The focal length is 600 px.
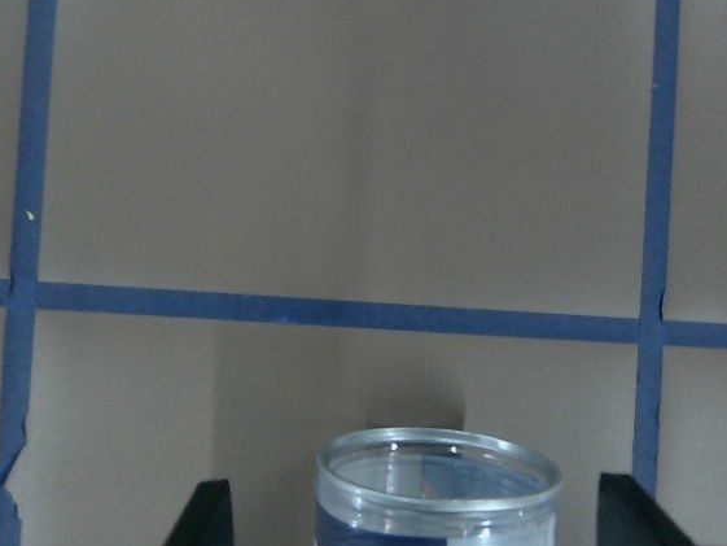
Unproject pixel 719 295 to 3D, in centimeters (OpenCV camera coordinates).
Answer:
(13.7, 0.8, 23.1)

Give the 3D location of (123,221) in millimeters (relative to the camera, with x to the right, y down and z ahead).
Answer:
(-87, -19, 220)

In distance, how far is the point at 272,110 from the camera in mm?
224

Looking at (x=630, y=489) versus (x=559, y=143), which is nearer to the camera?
(x=630, y=489)

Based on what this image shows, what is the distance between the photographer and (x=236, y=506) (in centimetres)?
22.2

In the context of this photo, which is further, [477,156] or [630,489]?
[477,156]

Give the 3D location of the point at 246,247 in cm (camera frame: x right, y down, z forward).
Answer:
(-4.3, -1.0, 22.3)

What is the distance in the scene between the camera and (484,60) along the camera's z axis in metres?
0.229

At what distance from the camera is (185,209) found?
22.2 centimetres

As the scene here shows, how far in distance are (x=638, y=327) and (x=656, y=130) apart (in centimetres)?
7.6

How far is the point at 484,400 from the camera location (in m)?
0.228

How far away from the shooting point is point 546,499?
0.209m

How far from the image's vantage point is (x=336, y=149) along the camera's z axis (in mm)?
225

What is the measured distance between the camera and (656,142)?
0.757 ft

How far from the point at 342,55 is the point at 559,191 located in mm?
97

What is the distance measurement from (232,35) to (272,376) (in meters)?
0.127

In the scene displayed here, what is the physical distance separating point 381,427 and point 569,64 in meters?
0.156

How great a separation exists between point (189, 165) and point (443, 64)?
0.336 feet

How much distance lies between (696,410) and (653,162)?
9.7cm

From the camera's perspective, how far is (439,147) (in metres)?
0.228
